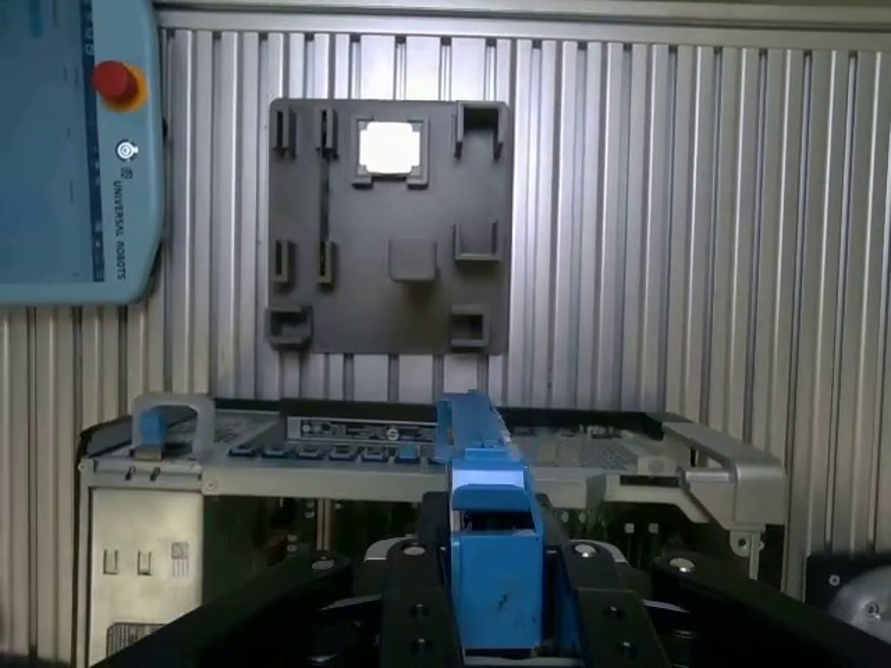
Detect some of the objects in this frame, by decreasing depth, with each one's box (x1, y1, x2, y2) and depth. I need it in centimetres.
black plastic fixture plate: [266, 99, 514, 355]; 46.9 cm
metal server chassis: [78, 397, 785, 646]; 32.0 cm

